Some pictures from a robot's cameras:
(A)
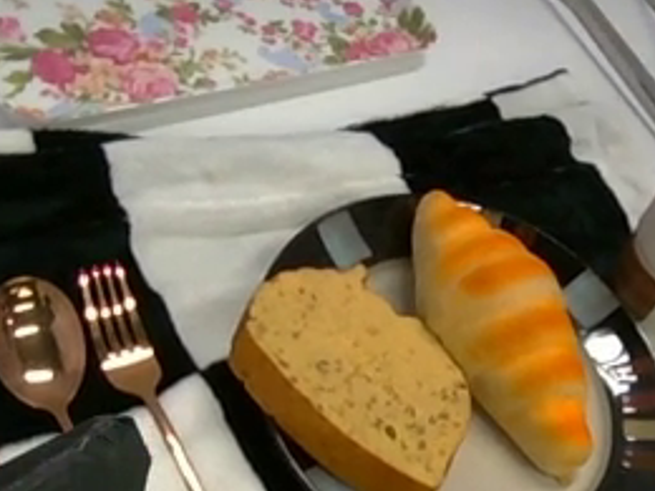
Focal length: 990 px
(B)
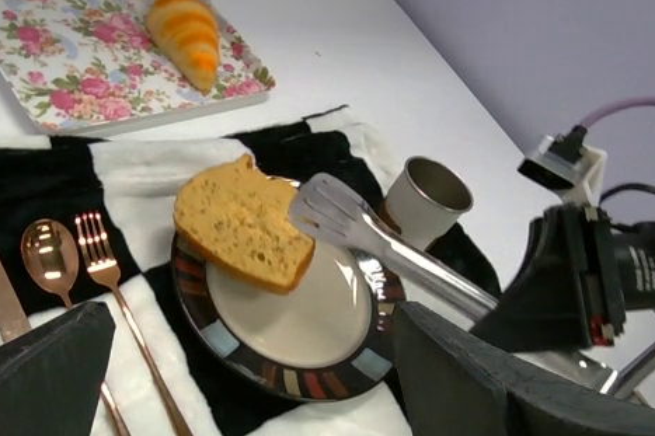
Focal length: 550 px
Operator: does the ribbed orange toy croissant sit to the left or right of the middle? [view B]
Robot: left
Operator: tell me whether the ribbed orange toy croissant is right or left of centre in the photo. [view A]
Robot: right
